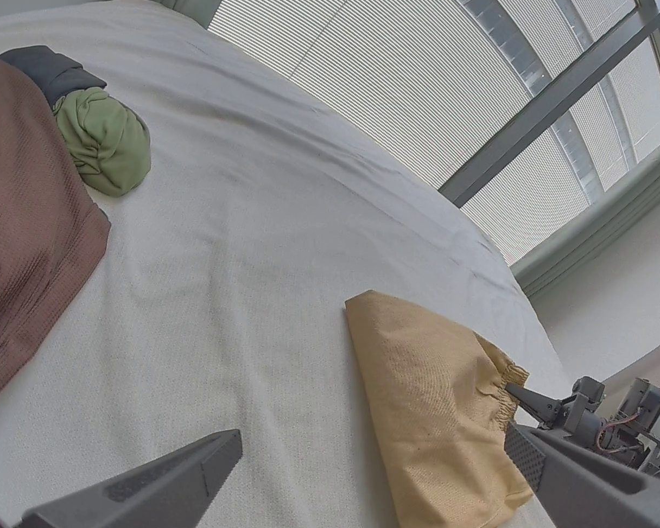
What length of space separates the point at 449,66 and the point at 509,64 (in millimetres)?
305

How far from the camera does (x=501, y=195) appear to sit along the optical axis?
4.393 ft

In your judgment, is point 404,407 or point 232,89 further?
point 232,89

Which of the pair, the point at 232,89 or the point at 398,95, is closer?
the point at 232,89

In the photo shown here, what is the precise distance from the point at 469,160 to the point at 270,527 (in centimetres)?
159.5

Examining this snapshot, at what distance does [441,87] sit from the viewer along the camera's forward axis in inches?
42.82

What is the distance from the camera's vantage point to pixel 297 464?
17.1 cm

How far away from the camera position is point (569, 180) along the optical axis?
124.5 cm

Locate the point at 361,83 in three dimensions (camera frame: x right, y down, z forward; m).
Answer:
(0.114, -0.762, 1.078)

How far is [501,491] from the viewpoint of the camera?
0.537ft

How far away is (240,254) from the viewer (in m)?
0.273

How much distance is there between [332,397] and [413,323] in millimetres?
107

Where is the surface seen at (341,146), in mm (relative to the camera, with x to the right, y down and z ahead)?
(26, -307, 715)

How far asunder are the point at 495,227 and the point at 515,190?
248 mm

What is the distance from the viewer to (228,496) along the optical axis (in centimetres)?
13.3

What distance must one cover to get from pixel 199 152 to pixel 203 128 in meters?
0.065

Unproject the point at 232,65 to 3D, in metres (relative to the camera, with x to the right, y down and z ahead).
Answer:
(-0.264, -0.516, 0.649)

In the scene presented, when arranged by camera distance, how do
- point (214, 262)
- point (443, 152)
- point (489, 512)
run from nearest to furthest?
point (489, 512), point (214, 262), point (443, 152)

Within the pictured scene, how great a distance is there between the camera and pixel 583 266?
1499 mm

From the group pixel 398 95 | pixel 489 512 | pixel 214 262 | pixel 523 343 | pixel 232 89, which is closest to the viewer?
pixel 489 512

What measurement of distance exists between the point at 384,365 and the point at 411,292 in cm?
21.2

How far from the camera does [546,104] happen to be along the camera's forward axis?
40.35 inches

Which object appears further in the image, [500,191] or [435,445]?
[500,191]
